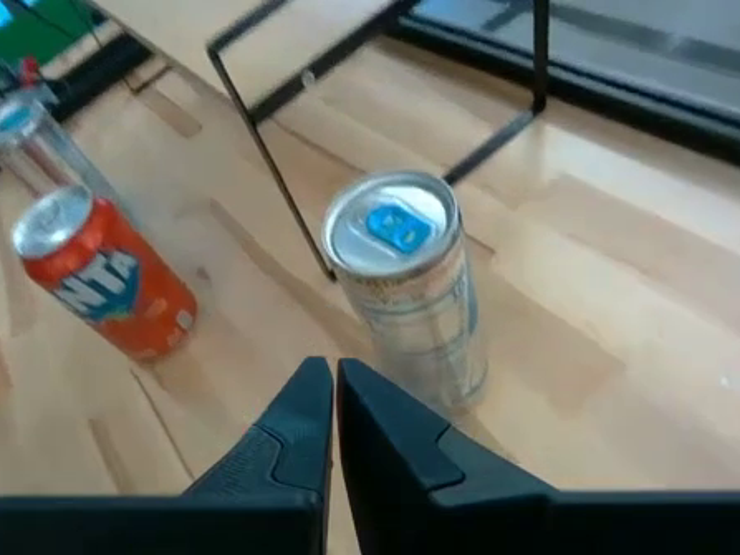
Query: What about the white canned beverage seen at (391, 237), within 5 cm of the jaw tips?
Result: no
